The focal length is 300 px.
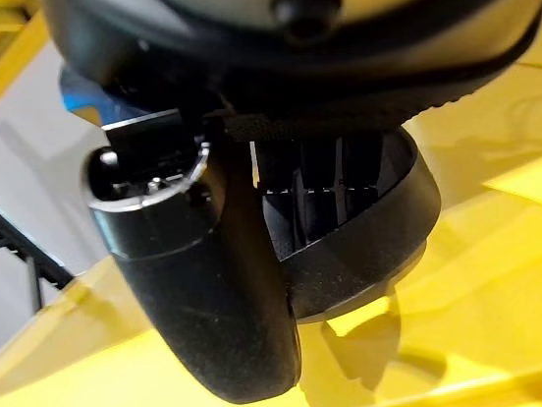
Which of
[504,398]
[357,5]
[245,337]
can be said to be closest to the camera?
[357,5]

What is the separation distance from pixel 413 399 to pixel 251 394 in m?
0.07

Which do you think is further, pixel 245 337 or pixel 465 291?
pixel 465 291

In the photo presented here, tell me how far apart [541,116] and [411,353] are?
18.3 centimetres

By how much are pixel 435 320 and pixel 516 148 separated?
5.01 inches

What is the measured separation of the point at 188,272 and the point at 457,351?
0.11 m

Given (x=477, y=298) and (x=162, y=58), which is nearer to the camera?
(x=162, y=58)

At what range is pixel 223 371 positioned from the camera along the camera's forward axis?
69 mm

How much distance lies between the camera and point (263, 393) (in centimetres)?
7.5

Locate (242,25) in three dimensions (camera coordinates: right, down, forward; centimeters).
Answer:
(-0.4, -2.7, 4.7)

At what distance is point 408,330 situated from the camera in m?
0.12

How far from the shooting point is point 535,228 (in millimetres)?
130

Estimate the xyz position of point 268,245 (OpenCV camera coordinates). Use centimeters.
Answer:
(-0.1, 1.0, 7.1)

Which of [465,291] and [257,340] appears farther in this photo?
[465,291]

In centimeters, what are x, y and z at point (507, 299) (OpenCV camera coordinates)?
(9.5, 3.8, 11.4)

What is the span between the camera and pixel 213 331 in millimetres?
64

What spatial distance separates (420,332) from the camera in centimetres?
12.2

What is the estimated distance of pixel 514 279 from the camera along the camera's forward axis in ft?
0.39

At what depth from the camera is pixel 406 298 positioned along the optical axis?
13.7 cm

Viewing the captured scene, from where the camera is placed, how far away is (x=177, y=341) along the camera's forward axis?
64mm

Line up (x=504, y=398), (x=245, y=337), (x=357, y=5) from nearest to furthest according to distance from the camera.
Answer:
1. (x=357, y=5)
2. (x=245, y=337)
3. (x=504, y=398)

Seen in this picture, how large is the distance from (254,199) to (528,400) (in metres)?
0.11
